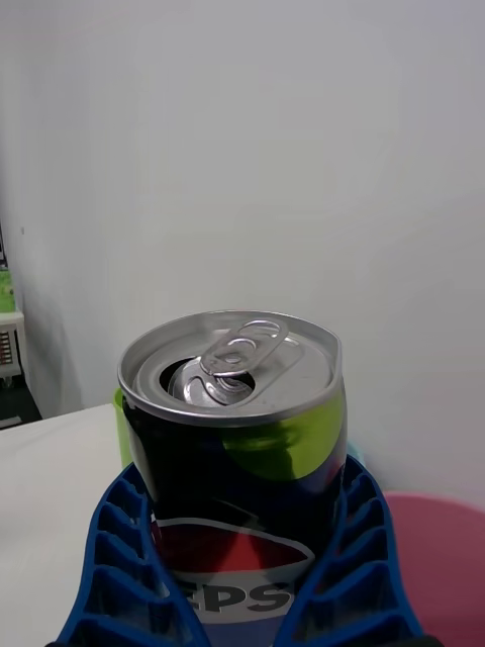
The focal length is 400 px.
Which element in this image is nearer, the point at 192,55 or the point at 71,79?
the point at 192,55

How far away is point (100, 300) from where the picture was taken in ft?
3.613

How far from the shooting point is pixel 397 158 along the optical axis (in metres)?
0.327

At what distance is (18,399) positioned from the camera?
10.056ft

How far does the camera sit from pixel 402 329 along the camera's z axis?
0.346m

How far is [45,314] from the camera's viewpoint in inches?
74.24

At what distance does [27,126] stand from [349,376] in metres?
1.744

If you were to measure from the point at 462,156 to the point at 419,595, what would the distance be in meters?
0.328

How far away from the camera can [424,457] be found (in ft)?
1.126

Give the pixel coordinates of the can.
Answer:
[237, 436]

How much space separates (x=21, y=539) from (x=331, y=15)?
72.6 centimetres

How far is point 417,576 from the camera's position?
29.4 centimetres

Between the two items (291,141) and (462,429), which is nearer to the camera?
(462,429)

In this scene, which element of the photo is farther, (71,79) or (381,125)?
(71,79)

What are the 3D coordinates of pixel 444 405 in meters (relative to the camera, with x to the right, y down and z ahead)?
(0.169, 0.065, 0.324)

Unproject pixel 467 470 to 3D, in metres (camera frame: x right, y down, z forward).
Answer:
(0.182, 0.115, 0.312)

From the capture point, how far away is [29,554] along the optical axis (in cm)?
52.3

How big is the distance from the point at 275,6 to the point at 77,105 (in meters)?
0.803
